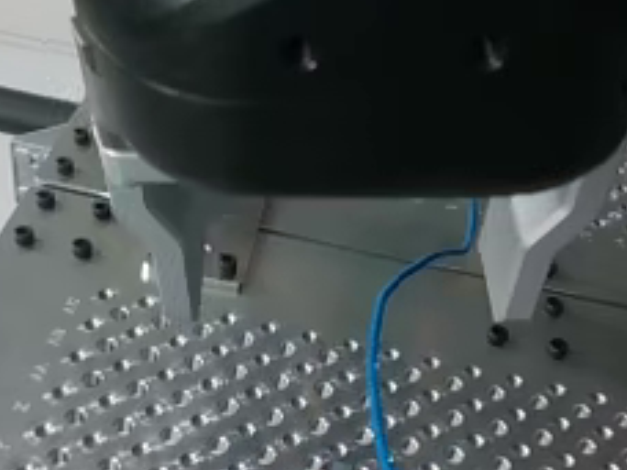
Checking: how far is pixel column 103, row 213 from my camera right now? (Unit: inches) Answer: approx. 17.0 inches
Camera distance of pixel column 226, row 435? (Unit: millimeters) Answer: approx. 348 millimeters
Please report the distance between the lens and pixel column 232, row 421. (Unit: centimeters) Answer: approx. 35.3 centimeters
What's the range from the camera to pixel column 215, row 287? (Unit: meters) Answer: approx. 0.410 meters
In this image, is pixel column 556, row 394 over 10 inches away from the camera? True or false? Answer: true
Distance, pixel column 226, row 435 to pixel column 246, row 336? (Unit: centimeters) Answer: approx. 5.8 centimeters
